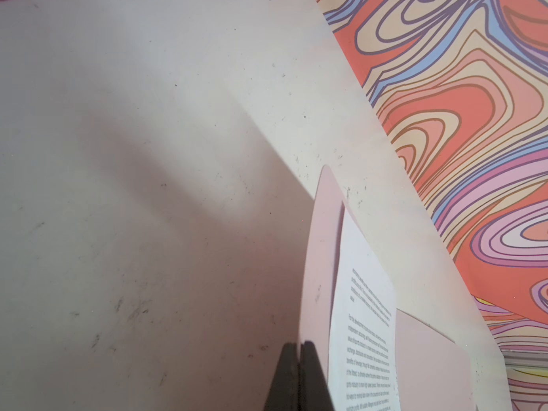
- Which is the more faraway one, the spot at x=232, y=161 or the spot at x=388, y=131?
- the spot at x=388, y=131
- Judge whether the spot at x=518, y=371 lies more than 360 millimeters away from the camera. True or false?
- true
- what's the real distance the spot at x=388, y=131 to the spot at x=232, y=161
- roughly 394 millimeters
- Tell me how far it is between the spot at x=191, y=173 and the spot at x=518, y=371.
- roughly 1063 millimeters
